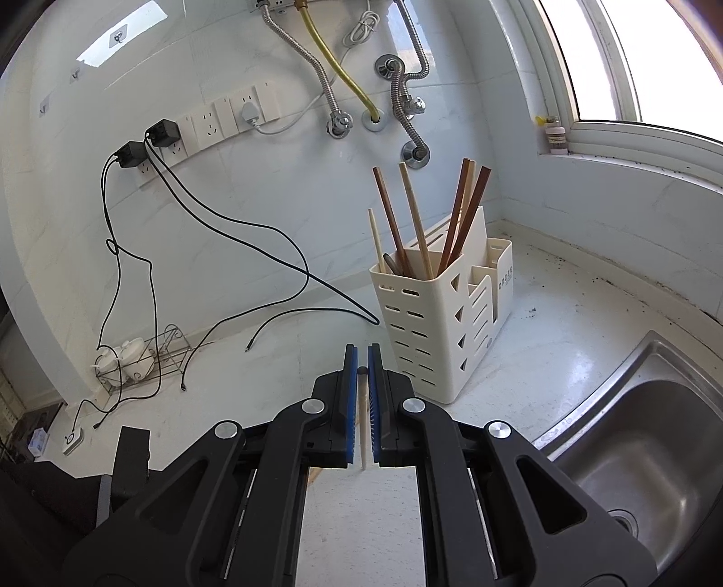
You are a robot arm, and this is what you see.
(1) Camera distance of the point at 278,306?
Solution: 60.3 cm
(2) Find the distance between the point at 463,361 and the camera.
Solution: 28.4 cm
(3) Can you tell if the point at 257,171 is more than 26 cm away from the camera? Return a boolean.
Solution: true
